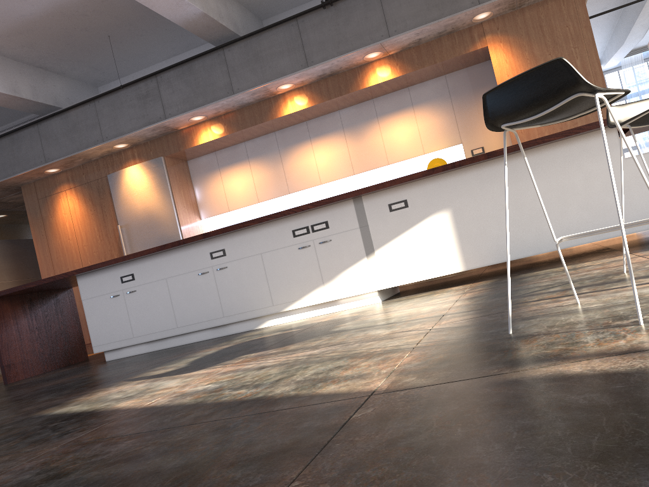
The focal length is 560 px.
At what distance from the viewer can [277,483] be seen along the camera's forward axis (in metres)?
1.02

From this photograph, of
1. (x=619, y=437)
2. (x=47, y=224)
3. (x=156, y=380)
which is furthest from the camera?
(x=47, y=224)

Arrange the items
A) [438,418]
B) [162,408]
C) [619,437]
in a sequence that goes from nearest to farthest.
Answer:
1. [619,437]
2. [438,418]
3. [162,408]

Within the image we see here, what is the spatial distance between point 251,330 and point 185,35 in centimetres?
471

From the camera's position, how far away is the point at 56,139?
7.68 metres

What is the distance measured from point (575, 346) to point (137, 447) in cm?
124

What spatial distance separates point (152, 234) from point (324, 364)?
20.4 feet

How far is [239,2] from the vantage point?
715 centimetres

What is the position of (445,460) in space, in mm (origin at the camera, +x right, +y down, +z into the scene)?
(162, 341, 934)

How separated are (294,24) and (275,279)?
3.29 meters

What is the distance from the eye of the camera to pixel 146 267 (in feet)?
17.8

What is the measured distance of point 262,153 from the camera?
7896 mm

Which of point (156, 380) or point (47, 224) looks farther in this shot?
point (47, 224)

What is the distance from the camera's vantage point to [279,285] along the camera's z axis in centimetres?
501

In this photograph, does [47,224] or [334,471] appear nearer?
[334,471]

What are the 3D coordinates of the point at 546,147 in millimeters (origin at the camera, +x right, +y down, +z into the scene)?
(1507, -826, 4281)

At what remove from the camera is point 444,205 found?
4537mm

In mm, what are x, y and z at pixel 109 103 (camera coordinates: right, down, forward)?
(-3147, -2008, 7383)

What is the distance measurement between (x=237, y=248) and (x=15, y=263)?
6.30m

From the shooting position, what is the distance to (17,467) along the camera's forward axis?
1677 mm

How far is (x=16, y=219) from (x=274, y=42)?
622 centimetres

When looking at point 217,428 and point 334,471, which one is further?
point 217,428

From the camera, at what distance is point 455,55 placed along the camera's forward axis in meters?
6.51
